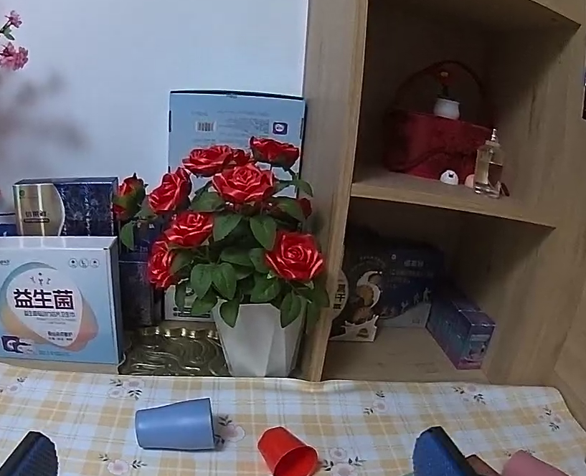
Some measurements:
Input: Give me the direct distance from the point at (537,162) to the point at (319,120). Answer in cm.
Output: approx 43.2 cm
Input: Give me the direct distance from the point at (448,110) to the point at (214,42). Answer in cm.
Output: approx 51.0 cm
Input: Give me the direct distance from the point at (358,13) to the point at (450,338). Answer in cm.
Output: approx 70.8 cm
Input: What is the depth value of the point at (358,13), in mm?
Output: Looks like 561 mm.
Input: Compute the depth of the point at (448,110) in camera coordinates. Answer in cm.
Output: It's about 85.6 cm away.
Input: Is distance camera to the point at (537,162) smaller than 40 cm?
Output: No.
